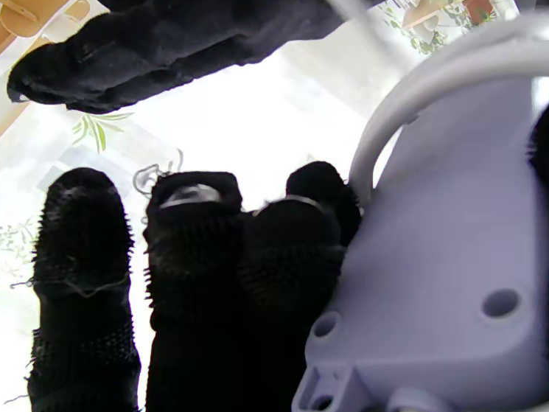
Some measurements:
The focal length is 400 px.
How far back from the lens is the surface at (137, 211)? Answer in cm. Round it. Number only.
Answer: 56
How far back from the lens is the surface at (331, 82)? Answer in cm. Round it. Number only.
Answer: 75
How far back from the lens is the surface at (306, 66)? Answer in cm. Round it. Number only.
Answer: 73
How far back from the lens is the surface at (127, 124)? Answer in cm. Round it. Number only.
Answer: 57
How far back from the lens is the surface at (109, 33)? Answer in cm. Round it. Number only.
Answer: 14
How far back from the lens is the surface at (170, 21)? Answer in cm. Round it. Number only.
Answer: 13
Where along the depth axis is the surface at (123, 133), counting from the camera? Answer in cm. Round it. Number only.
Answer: 57
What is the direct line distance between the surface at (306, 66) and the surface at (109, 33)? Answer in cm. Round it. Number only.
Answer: 64
